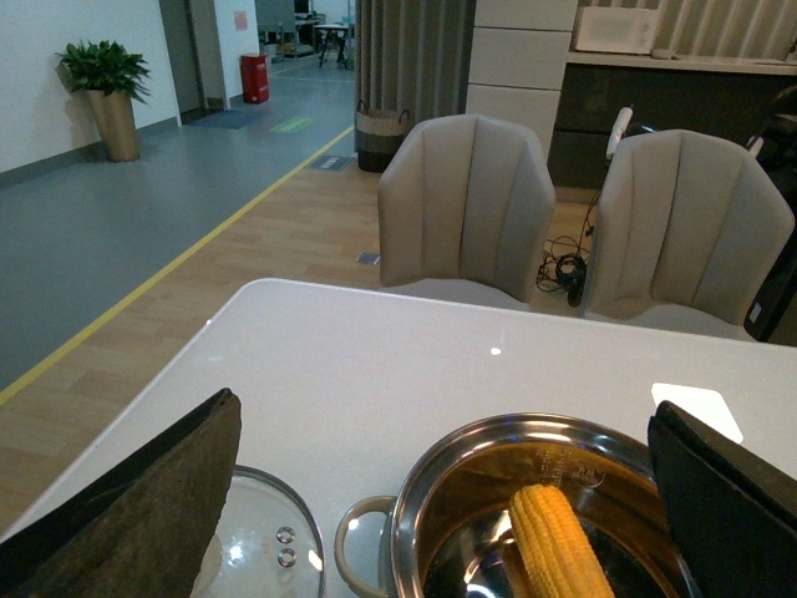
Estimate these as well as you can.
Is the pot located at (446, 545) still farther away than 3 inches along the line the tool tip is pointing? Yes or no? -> yes
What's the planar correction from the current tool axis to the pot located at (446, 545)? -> right 1.2 inches, down 11.1 inches
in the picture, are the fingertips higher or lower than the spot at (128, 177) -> lower
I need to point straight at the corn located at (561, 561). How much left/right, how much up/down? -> right 4.2 inches, down 10.2 inches
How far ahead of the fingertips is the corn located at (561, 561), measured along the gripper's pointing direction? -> 5.3 inches
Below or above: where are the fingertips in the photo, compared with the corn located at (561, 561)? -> above
